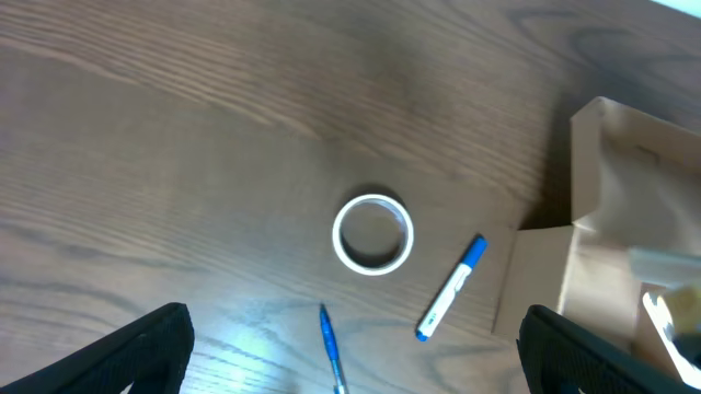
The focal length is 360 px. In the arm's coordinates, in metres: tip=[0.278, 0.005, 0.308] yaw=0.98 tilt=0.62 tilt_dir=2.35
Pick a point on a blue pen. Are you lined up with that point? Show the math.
Blue pen: at (436, 311)
Going straight down, the gripper lands at: (311, 268)
Gap right in the image ~ 0.145 m
Gap up in the image ~ -0.047 m
Image right, in the arm's axes = (cos(yaw), sin(yaw)) = (cos(0.98), sin(0.98)) = (0.557, 0.830)
Image up, in the arm's axes = (-sin(yaw), cos(yaw)) = (-0.830, 0.557)
Move = gap right * image right + gap up * image up = 0.145 * (0.557, 0.830) + (-0.047) * (-0.830, 0.557) = (0.120, 0.094) m
Target = tip + move = (0.278, 0.005) + (0.120, 0.094) = (0.398, 0.099) m
Length of the move = sqrt(0.120**2 + 0.094**2) = 0.152 m
Lined up (within 0.02 m)? 0.152 >= 0.02, so no
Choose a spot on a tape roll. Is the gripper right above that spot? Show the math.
Tape roll: at (380, 200)
Going straight down, the gripper lands at: (311, 268)
Gap right in the image ~ 0.078 m
Gap up in the image ~ 0.080 m
Image right, in the arm's axes = (cos(yaw), sin(yaw)) = (cos(0.98), sin(0.98)) = (0.557, 0.830)
Image up, in the arm's axes = (-sin(yaw), cos(yaw)) = (-0.830, 0.557)
Move = gap right * image right + gap up * image up = 0.078 * (0.557, 0.830) + 0.080 * (-0.830, 0.557) = (-0.023, 0.109) m
Target = tip + move = (0.278, 0.005) + (-0.023, 0.109) = (0.255, 0.114) m
Length of the move = sqrt((-0.023)**2 + 0.109**2) = 0.111 m
Lined up (within 0.02 m)? 0.111 >= 0.02, so no
